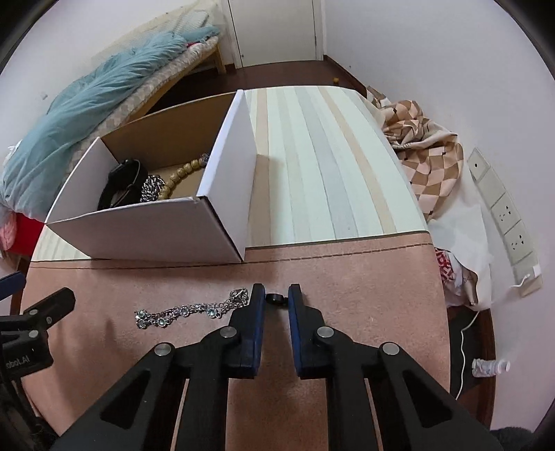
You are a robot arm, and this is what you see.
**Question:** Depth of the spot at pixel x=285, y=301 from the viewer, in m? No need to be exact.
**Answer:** Around 0.13 metres.

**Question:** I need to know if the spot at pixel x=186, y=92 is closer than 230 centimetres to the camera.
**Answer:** Yep.

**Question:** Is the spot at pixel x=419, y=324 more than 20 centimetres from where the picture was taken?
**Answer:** Nope.

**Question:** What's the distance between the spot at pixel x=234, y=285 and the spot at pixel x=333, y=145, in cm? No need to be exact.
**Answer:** Around 16 centimetres.

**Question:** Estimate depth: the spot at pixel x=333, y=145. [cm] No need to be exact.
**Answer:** Around 20 centimetres.

